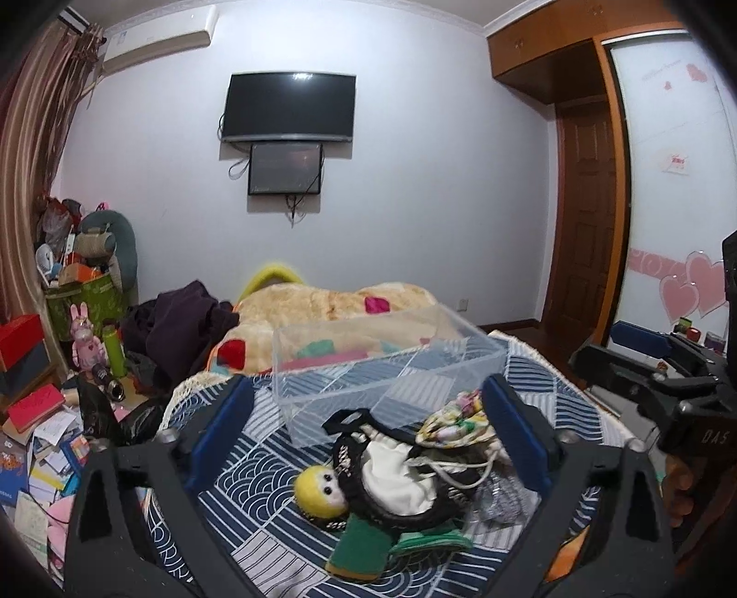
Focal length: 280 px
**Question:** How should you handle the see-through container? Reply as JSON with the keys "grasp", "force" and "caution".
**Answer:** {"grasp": "pinch one upper edge of a side wall", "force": "gentle to moderate", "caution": "thin plastic may flex or crack, and its clear edges can be hard to see"}

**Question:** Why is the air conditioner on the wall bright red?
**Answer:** It isn't red; the air conditioner high on the wall is white.

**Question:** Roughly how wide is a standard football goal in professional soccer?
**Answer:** A standard soccer goal is about 7.32 metres wide between the posts.

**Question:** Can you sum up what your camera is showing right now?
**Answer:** I see a cluttered bedroom with a clear plastic container and a pile of small soft items on a patterned cloth, with a wall-mounted screen behind and gripper jaws in the foreground.

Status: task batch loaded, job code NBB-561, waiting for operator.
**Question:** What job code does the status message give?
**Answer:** NBB-561

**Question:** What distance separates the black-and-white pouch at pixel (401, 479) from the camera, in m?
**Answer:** It's roughly 0.19m from the lens.

